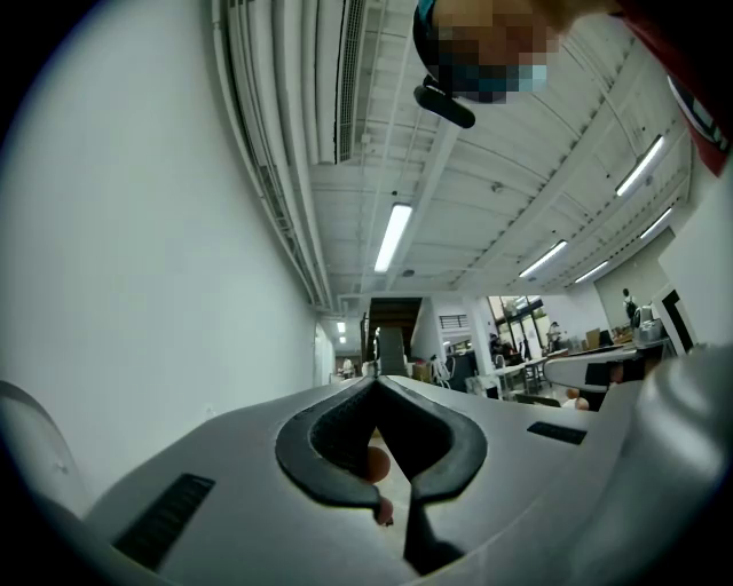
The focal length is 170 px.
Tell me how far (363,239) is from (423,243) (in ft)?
2.766

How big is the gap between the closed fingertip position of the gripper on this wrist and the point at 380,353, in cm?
287.0

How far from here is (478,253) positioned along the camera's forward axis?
2555 millimetres

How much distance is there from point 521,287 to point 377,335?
355.1cm

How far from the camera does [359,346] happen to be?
152.74 inches

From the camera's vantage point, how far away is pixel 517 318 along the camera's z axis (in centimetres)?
363.9

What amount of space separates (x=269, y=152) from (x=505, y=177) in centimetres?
227.4

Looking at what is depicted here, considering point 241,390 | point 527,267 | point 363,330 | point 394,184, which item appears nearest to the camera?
point 241,390

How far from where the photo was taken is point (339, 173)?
1445 millimetres

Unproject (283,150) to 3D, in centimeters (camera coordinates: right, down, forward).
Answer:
(-59.8, -99.9, 93.7)

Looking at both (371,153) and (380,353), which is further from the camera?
(380,353)

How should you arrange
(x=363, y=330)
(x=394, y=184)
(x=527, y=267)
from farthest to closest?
(x=363, y=330) → (x=527, y=267) → (x=394, y=184)

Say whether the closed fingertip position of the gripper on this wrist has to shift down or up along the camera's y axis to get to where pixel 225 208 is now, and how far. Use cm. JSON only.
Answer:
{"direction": "up", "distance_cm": 60.6}

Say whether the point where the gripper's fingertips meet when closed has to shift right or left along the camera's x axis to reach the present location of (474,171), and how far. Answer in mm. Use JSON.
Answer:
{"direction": "right", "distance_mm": 1060}

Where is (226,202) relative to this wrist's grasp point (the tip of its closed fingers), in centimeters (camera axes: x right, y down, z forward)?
(-95.9, -65.9, 77.2)

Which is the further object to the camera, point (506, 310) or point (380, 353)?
point (506, 310)

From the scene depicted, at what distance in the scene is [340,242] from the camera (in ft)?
7.443

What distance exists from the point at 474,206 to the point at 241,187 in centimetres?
237.6

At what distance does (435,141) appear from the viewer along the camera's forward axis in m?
1.127

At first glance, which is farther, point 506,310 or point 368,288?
point 506,310

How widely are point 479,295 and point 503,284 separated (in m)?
0.778

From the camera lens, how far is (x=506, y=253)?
2.406m

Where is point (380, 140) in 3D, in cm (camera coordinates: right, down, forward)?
(10.3, -129.2, 118.2)

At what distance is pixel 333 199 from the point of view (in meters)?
1.696

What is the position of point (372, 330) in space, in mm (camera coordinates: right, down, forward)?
(87, 797, 3563)

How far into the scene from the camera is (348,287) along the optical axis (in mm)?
3194

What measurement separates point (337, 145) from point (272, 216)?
0.843 m
